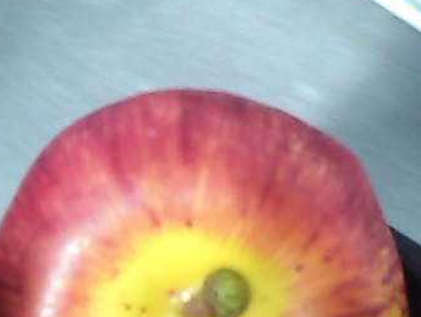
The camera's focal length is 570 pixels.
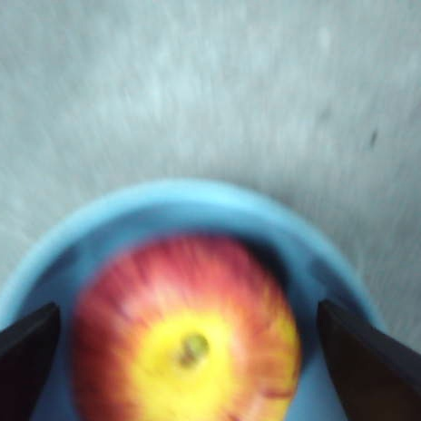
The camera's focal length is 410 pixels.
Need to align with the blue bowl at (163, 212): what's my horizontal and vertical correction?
Left 0.9 centimeters and up 2.4 centimeters.
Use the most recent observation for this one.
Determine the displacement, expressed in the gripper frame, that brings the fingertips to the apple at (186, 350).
Left 0.2 centimeters, down 0.2 centimeters and back 1.4 centimeters.
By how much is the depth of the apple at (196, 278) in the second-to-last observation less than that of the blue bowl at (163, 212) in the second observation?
5.9 centimeters.
